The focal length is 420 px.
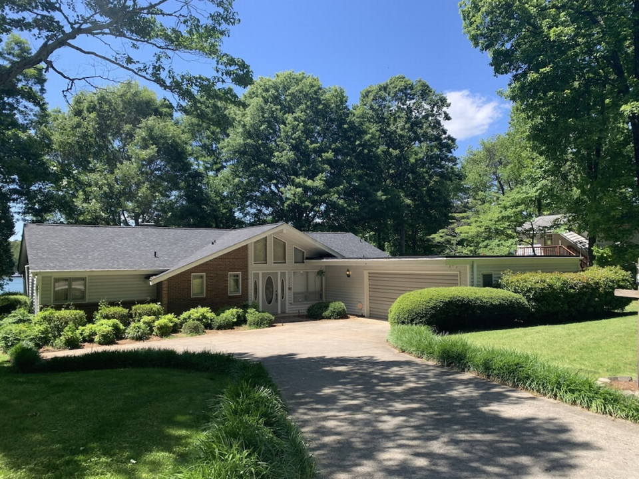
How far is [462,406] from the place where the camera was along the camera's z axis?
6797 millimetres

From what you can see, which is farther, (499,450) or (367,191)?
(367,191)

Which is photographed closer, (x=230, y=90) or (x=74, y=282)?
(x=230, y=90)

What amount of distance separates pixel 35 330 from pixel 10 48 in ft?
59.1

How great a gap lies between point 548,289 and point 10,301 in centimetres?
2549

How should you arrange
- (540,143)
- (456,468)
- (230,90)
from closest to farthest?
(456,468), (230,90), (540,143)

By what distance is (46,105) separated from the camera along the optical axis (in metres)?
17.1

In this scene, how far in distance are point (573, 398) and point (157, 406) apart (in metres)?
6.50

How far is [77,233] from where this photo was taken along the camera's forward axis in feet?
67.6

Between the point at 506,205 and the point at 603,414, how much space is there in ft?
78.9

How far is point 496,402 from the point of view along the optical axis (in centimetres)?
694

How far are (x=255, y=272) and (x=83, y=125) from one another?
20.8m

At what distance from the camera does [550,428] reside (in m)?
5.75

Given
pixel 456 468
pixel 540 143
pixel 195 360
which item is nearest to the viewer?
pixel 456 468

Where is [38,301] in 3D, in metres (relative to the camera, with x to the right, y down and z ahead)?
(-11.33, 2.48, 17.05)

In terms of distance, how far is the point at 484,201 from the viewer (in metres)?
40.0

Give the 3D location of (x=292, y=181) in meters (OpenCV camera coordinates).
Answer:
(-2.25, -4.80, 35.31)

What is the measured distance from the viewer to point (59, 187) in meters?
21.0

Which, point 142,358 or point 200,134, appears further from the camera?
point 200,134

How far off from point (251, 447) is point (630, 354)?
9.21m

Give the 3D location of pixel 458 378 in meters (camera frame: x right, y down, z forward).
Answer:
(2.84, 2.84, 8.66)

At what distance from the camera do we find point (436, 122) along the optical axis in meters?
42.3

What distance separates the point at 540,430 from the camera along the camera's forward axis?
566cm
